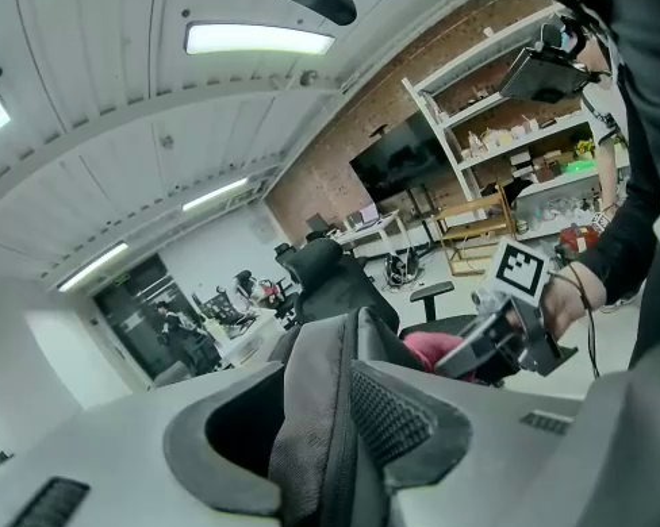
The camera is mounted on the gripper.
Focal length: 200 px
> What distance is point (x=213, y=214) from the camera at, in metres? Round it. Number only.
4.36
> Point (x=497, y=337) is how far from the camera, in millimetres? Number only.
196
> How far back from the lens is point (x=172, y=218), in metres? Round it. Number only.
3.38
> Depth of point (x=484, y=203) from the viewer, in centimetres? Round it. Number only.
162
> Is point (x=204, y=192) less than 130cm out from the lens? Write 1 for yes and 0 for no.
0
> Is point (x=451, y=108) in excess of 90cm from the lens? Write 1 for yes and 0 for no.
1
